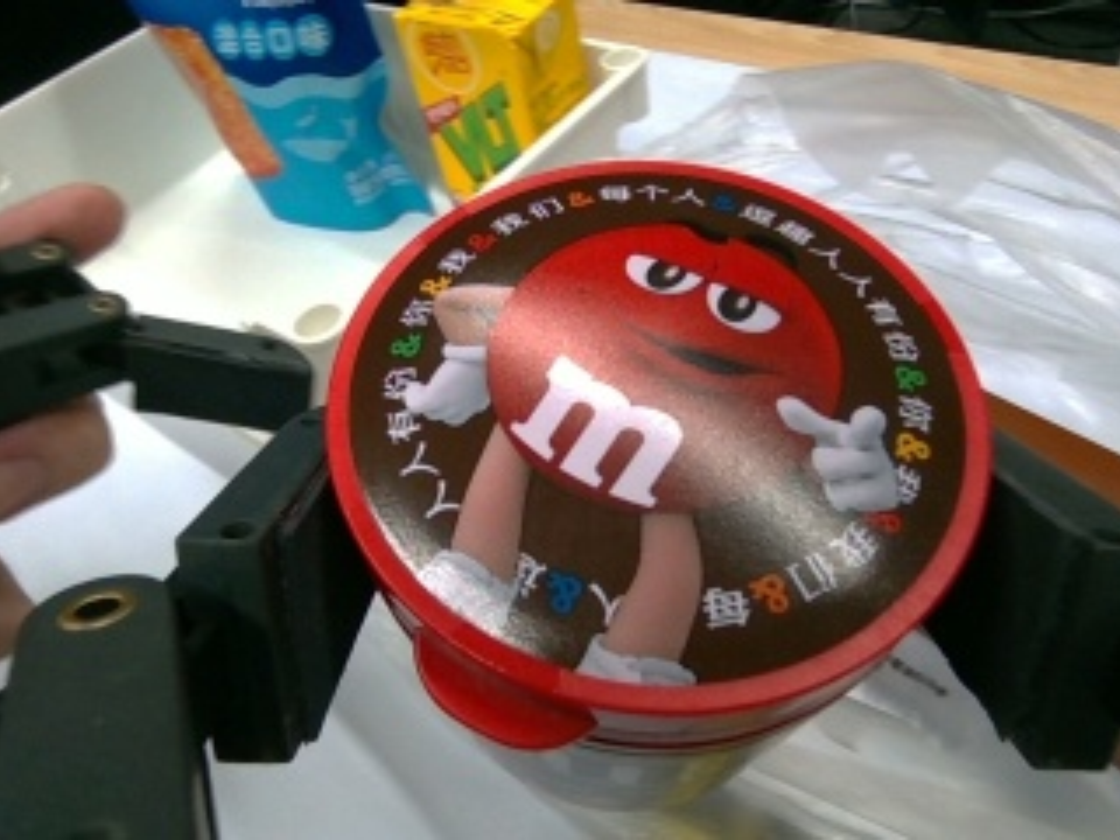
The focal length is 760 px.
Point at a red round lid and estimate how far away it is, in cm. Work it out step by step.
Pixel: (663, 428)
Opposite edges: (334, 437), (988, 437)
Apparent span = 988 - 334 = 654 px
True span ≈ 6.6 cm
Depth = focal length * true span / apparent span = 760 * 6.6 / 654 = 7.7 cm
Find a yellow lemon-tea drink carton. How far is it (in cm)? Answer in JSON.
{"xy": [498, 57], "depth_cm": 29.1}
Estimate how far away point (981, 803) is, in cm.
19.5
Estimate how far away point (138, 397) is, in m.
0.169
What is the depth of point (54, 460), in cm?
15.7
